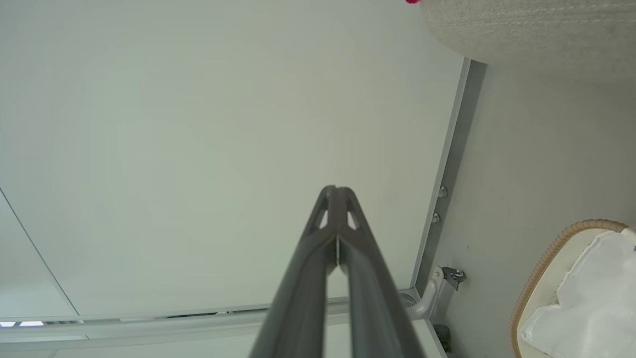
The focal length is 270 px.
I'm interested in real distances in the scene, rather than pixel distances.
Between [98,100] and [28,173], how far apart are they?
0.959ft

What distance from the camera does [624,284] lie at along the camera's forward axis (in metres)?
0.332

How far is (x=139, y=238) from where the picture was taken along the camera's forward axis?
80.4 centimetres

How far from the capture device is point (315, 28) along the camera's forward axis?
576 millimetres

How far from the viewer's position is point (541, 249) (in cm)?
52.4

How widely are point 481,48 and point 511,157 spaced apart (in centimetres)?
43.7

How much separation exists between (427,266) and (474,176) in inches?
17.24

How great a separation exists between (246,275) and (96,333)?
511mm

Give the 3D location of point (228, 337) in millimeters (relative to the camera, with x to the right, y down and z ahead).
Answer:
(-277, 494, 852)

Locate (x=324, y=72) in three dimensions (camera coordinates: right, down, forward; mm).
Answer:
(15, -248, 621)

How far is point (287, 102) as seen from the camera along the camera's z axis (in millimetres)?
649

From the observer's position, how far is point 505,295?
0.627 m

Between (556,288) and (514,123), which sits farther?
(514,123)

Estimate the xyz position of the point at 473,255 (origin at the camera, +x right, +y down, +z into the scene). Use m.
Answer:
(0.440, 0.219, 0.750)

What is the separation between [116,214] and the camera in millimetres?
757

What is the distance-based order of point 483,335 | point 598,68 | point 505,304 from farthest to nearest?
point 483,335 → point 505,304 → point 598,68

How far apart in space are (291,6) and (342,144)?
33.8cm

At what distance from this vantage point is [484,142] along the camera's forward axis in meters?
0.685

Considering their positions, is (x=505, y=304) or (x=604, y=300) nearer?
(x=604, y=300)

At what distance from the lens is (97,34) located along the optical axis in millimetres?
548

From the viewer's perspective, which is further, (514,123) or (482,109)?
(482,109)

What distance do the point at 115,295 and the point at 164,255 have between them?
0.263m

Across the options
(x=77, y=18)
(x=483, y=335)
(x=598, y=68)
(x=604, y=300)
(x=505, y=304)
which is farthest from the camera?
(x=483, y=335)
